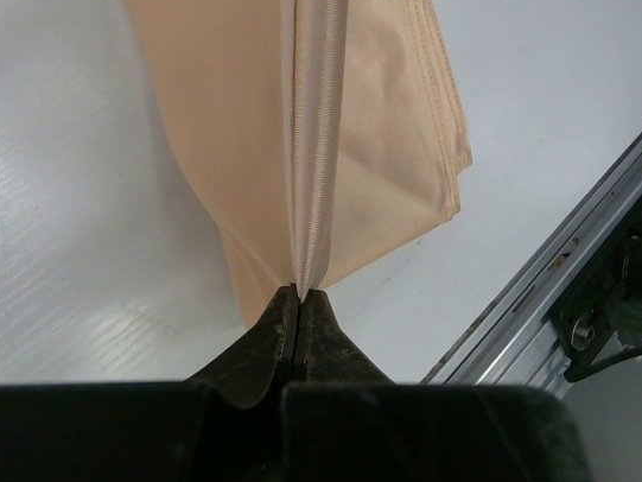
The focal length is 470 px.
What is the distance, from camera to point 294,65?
15.2cm

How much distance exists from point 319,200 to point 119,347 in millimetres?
117

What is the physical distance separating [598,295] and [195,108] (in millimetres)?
343

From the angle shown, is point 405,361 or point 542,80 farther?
point 542,80

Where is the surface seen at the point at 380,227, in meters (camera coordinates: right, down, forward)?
(0.033, -0.008, 0.263)

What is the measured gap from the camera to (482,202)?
0.303 meters

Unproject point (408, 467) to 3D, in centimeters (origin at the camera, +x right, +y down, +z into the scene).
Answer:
(0.6, 1.5, 3.0)

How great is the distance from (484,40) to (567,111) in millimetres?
95

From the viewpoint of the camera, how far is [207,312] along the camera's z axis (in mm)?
219

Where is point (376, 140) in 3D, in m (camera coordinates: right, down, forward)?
(0.030, -0.055, 0.254)

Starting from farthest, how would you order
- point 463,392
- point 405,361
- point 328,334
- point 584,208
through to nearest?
1. point 584,208
2. point 405,361
3. point 328,334
4. point 463,392

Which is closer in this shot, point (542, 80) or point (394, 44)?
point (394, 44)

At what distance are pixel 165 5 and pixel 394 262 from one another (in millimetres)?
174

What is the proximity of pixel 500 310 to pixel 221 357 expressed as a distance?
28.1 cm

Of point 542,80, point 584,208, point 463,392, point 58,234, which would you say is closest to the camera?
point 463,392

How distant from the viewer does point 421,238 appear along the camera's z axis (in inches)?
11.10

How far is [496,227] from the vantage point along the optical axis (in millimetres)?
313

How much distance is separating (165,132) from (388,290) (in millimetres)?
151

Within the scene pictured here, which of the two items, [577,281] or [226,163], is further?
[577,281]

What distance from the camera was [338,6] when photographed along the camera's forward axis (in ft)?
0.504

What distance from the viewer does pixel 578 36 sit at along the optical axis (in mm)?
329

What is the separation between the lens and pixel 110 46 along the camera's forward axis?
187 mm

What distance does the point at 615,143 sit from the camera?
368 mm
